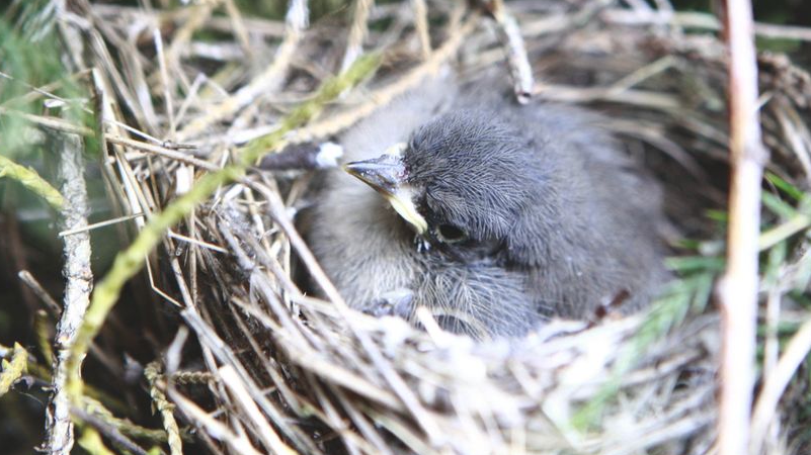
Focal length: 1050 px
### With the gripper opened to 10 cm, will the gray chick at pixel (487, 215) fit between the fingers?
yes

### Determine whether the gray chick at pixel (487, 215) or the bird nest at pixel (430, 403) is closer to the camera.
bird nest

